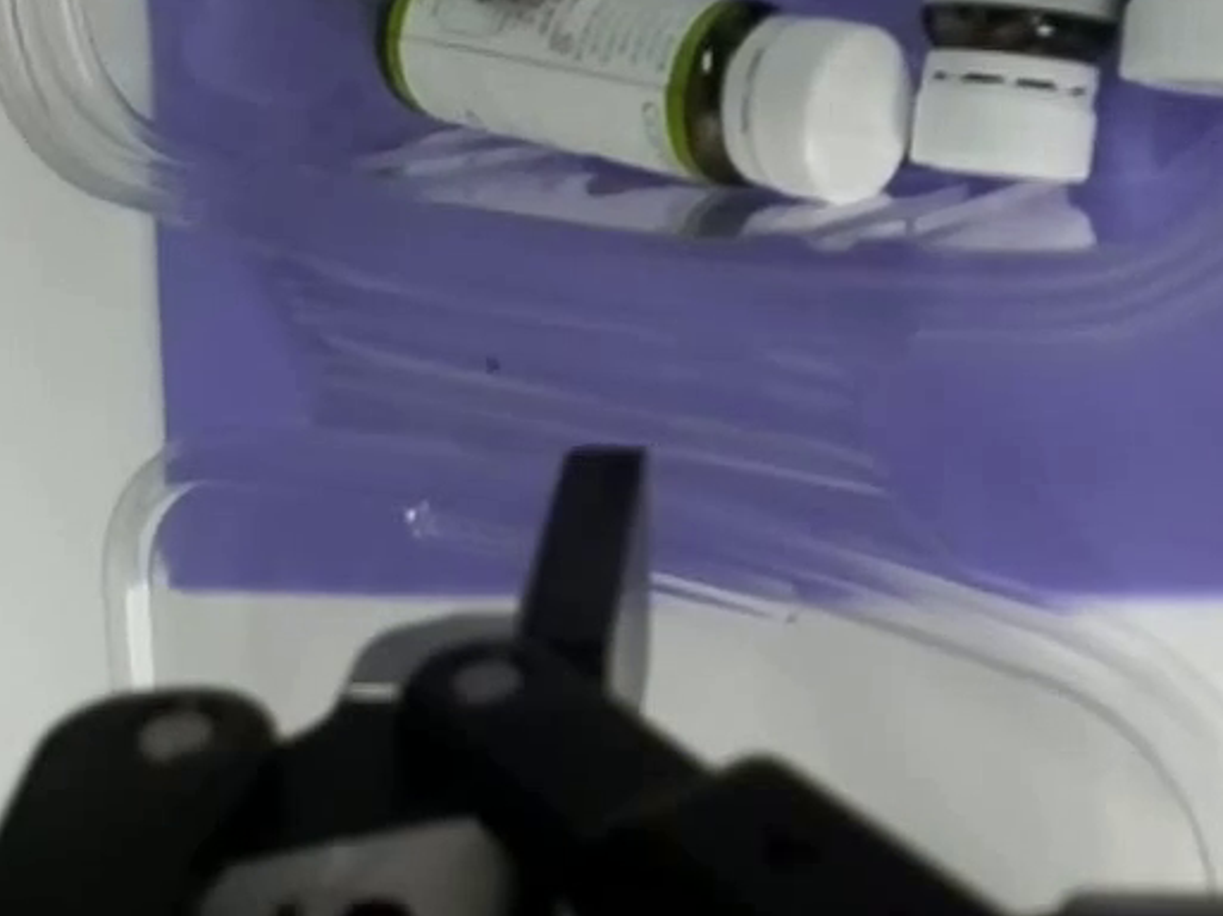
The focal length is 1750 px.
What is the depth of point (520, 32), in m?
0.230
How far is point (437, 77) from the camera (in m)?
0.242
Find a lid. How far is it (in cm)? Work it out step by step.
Location: (1009, 106)
Endpoints: (915, 108), (1096, 124)
Size in pixels = sqrt((1096 - 915)^2 + (124 - 108)^2) = 182 px
Actual size: about 2.1 cm
Depth = focal length * actual size / size in pixels = 1750 * 2.1 / 182 = 20.2 cm
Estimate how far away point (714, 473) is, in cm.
25.2
